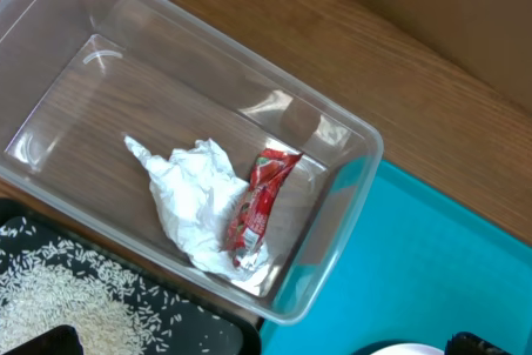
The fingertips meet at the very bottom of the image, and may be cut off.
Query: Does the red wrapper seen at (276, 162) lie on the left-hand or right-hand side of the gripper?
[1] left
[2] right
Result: 2
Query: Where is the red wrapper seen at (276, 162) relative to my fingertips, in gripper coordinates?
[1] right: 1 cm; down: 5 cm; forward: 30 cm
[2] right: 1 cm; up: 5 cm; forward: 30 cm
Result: 1
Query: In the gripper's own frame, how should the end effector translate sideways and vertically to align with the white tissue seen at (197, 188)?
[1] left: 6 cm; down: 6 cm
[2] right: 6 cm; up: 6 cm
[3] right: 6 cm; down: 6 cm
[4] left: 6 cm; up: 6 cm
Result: 1
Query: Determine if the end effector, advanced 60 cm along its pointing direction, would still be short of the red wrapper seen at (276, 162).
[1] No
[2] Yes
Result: 1
